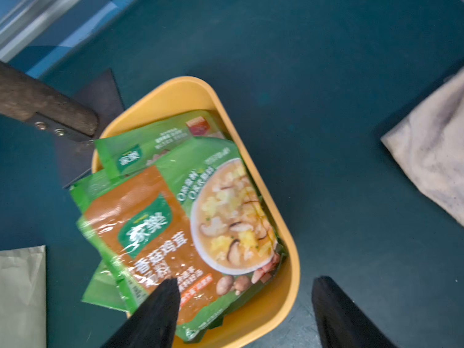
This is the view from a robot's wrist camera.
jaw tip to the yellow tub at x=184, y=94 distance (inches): 8
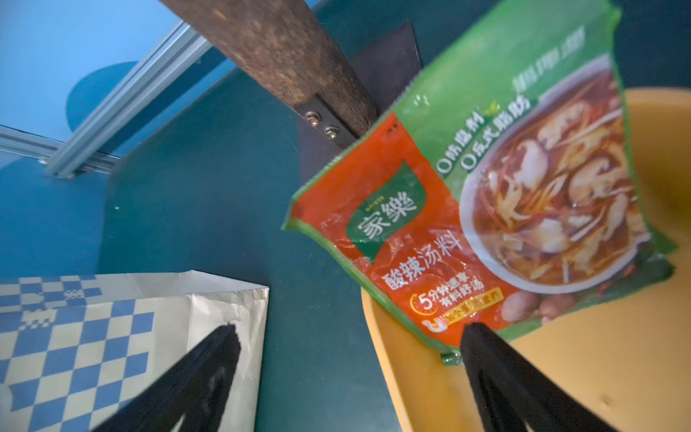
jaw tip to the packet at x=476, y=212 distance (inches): 3
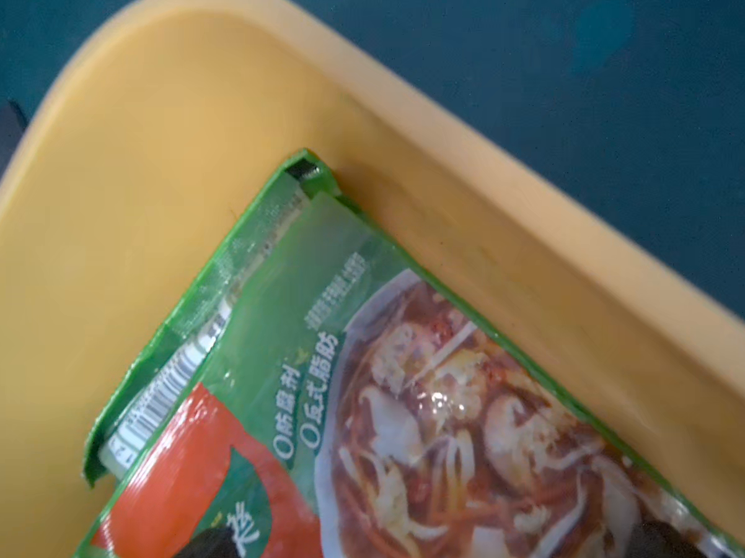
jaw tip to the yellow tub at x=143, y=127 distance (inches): 5
